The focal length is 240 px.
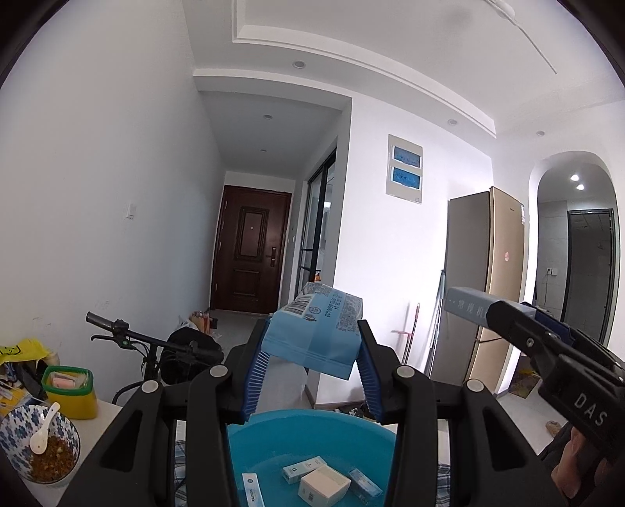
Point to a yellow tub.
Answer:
(70, 390)

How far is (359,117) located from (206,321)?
2.660 metres

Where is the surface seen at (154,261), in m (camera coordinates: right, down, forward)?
(-1.131, -0.012, 1.456)

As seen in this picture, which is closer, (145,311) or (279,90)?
(145,311)

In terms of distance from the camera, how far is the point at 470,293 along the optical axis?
0.138 meters

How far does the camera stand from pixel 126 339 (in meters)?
0.526

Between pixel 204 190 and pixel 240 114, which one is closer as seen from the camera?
pixel 240 114

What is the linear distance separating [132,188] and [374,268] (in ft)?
5.216

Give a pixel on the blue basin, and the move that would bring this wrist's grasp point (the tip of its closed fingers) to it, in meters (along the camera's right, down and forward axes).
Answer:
(313, 433), offset (0.002, 0.292, 0.248)

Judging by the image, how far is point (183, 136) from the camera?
1511 mm

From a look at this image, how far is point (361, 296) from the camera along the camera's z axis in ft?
5.239

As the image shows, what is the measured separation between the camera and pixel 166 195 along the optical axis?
4.905 ft

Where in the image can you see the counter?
(106, 410)

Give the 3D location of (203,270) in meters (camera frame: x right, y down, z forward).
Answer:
(-1.555, 0.099, 3.198)

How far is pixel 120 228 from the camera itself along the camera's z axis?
934 mm

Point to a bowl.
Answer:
(19, 434)

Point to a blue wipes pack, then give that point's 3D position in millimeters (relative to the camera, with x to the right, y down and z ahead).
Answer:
(313,332), at (0, 29, 98)

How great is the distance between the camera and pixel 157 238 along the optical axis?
4.802 feet

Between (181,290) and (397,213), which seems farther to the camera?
(181,290)

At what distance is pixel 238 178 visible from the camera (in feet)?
12.887

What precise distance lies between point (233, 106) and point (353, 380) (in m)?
2.596

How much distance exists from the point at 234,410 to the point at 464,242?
1.900m
